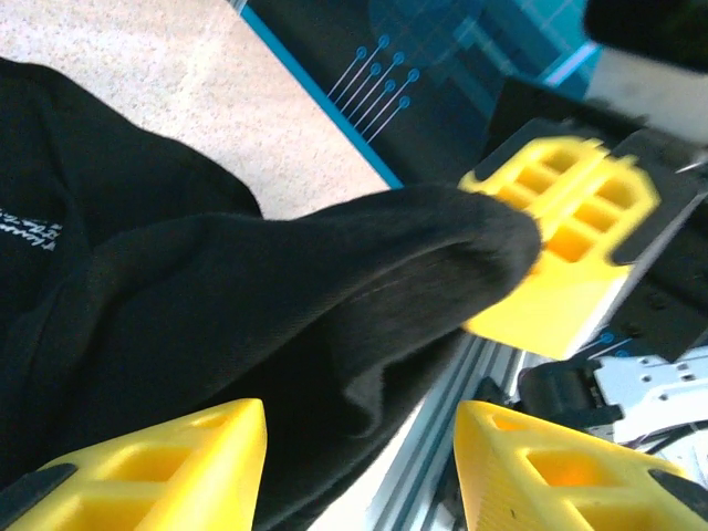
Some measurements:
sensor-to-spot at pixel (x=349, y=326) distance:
89 mm.
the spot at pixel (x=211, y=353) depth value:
100 mm.
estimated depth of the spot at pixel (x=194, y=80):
529 mm.
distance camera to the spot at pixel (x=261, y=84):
626 mm.
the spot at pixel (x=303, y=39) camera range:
751 mm.
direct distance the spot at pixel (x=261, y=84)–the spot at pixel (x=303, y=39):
188 mm.
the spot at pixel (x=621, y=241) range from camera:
108 mm.
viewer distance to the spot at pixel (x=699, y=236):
137 mm.
